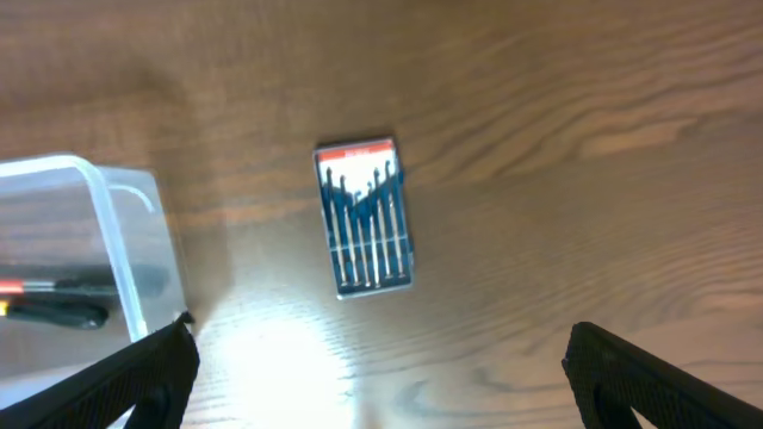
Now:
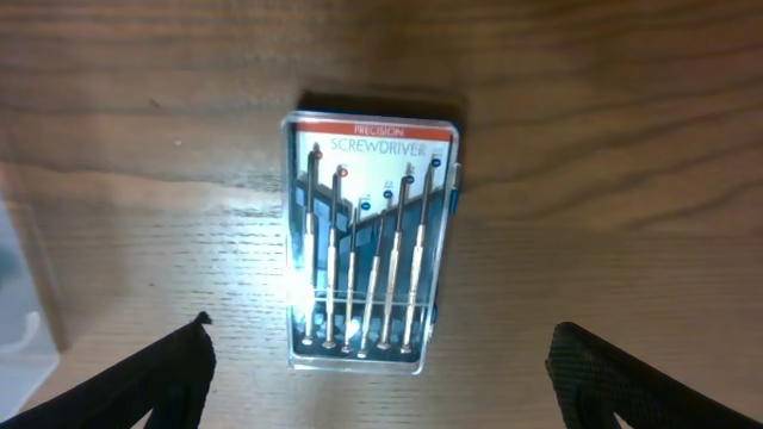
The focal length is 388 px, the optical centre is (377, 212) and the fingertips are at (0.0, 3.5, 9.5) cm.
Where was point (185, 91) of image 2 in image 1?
[262, 155]
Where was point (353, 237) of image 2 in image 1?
[357, 211]
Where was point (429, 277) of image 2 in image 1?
[402, 226]
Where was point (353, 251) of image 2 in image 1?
[358, 218]
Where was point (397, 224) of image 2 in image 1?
[377, 199]
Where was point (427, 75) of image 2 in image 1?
[373, 122]
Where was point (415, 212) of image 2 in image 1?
[385, 190]
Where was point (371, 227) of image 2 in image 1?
[364, 203]
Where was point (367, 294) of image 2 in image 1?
[372, 244]
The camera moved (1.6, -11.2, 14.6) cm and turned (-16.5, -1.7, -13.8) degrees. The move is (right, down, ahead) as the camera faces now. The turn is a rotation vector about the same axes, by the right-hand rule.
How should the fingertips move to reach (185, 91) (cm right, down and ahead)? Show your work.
Same point in image 1: (262, 155)
Lens distortion: small
Without the rotation = (262, 155) rotated by (16.5, 1.7, 13.8) degrees = (296, 6)
Parallax in x = 296 - 185 = 111 px
Pixels from centre = 296 - 377 = -81 px
Depth = (focal length * move right - pixels from centre * move ahead) / parallax = (388 * 1.6 - (-81) * 14.6) / 111 = (620.8 - (-1182.6)) / 111 = 1803.4 / 111 = 16.2 cm
Right of the camera = (x - centre x) * depth / focal length = (185 - 377) * 16.2 / 388 = -8.0 cm
Down from the camera = (y - centre y) * depth / focal length = (91 - 212) * 16.2 / 388 = -5.1 cm
From the fingertips = (right, down, depth) - fingertips = (-8.0, -5.1, 16.2) - (0.0, 3.5, 9.5) = (-8.0, -8.6, 6.7) cm
Is that point where the fingertips would close? no
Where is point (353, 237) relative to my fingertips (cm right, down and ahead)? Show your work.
Same point in image 1: (357, 211)
Lens distortion: small
Without the rotation = (357, 211) rotated by (16.5, 1.7, 13.8) degrees = (383, 94)
Parallax in y = 94 - 237 = -143 px
Pixels from centre = 94 - 212 = -118 px
Depth = (focal length * move down - pixels from centre * move ahead) / parallax = (388 * (-11.2) - (-118) * 14.6) / (-143) = (-4345.6 - (-1722.8)) / (-143) = -2622.8 / (-143) = 18.3 cm
Right of the camera = (x - centre x) * depth / focal length = (353 - 377) * 18.3 / 388 = -1.1 cm
Down from the camera = (y - centre y) * depth / focal length = (237 - 212) * 18.3 / 388 = 1.2 cm
From the fingertips = (right, down, depth) - fingertips = (-1.1, 1.2, 18.3) - (0.0, 3.5, 9.5) = (-1.1, -2.3, 8.8) cm
Is that point where the fingertips would close? no
